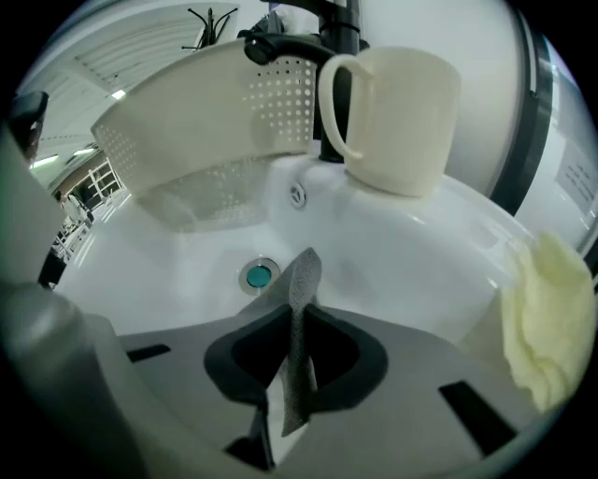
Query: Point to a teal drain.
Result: (259, 276)
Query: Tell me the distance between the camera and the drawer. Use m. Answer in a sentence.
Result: No drawer in view, so I can't say.
